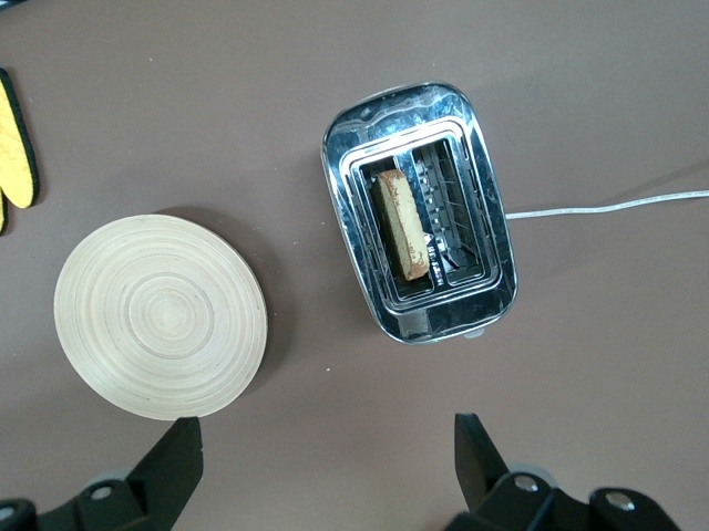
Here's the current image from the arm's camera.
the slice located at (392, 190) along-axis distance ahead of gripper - 0.229 m
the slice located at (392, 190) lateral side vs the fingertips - right
